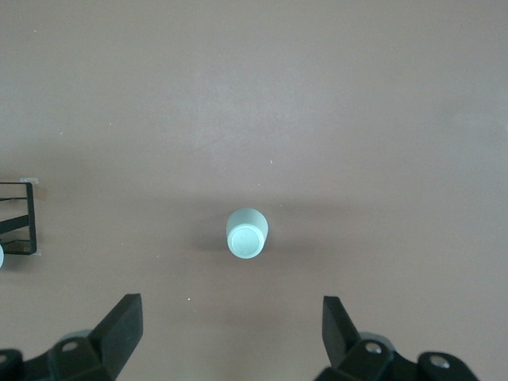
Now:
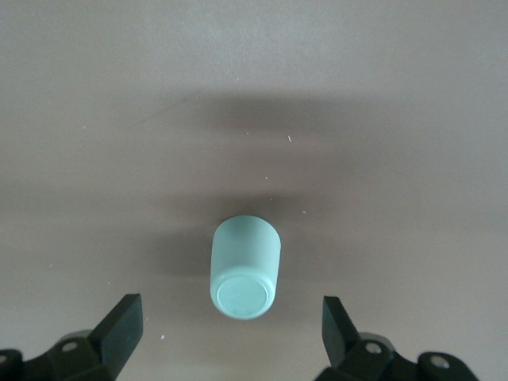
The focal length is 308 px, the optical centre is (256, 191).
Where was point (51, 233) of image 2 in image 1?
[127, 221]
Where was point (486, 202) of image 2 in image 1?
[386, 197]
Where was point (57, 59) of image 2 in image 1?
[150, 120]
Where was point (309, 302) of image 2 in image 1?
[287, 269]
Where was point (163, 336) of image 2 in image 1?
[189, 299]
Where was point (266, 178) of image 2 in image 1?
[258, 184]
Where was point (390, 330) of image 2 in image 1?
[343, 291]
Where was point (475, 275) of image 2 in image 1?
[390, 246]
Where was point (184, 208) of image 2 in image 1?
[210, 203]
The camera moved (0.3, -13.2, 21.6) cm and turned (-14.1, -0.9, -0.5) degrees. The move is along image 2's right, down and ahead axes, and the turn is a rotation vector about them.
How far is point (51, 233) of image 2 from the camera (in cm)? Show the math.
In image 1: (127, 221)
Lens distortion: small
Without the rotation = (127, 221) rotated by (14.1, 0.9, 0.5) degrees = (132, 144)
Shift in y = 144 − 233 = -89 px
Pixels from centre = 144 − 191 = -47 px
Depth = (focal length × move down − pixels from centre × move ahead) / shift = (308 × (-13.2) − (-47) × 21.6) / (-89) = (-4065.6 − (-1015.2)) / (-89) = -3050.4 / (-89) = 34.3 cm
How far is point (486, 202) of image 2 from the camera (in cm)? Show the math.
In image 1: (386, 197)
Lens distortion: small
Without the rotation = (386, 197) rotated by (14.1, 0.9, 0.5) degrees = (395, 121)
Shift in x = 395 − 486 = -91 px
Pixels from centre = 395 − 256 = 139 px
Depth = (focal length × move right − pixels from centre × move ahead) / shift = (308 × 0.3 − 139 × 21.6) / (-91) = (92.4 − 3002.4) / (-91) = -2910 / (-91) = 32.0 cm
